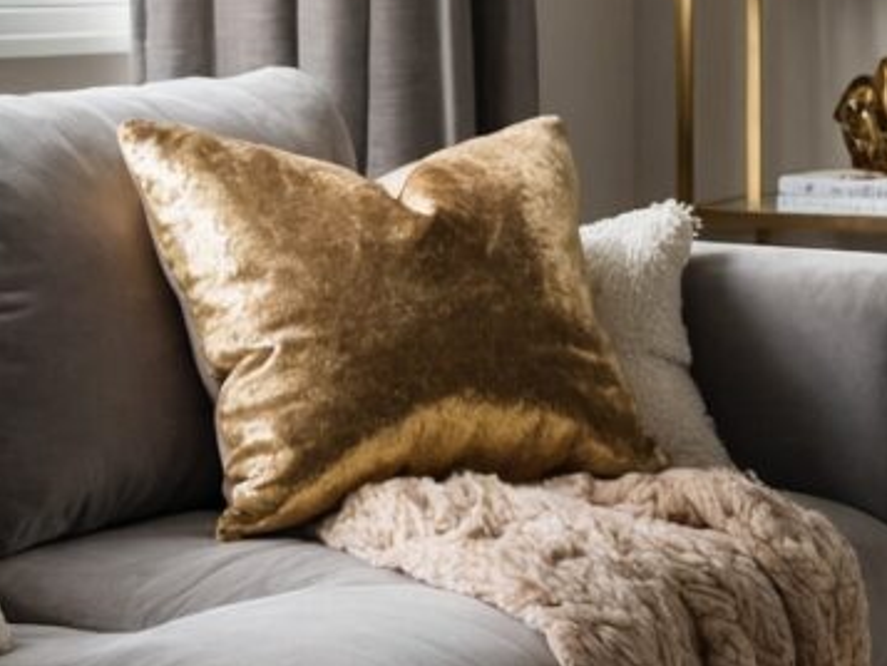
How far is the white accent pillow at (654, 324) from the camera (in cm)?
334.6
